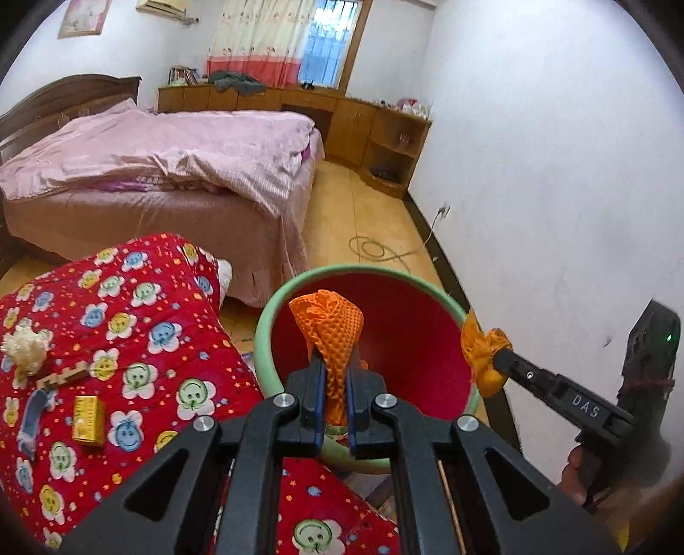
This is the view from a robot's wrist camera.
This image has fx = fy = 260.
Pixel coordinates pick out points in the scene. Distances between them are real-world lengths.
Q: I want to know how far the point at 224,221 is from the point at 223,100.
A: 8.8 ft
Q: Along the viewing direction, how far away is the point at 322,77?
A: 8.5 ft
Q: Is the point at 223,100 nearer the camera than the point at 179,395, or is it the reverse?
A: The point at 179,395
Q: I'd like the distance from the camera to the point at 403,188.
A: 7.4 ft
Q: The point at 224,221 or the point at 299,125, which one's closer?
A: The point at 224,221
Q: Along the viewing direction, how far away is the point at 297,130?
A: 4.4 ft
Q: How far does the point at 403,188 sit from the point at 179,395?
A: 7.9 ft
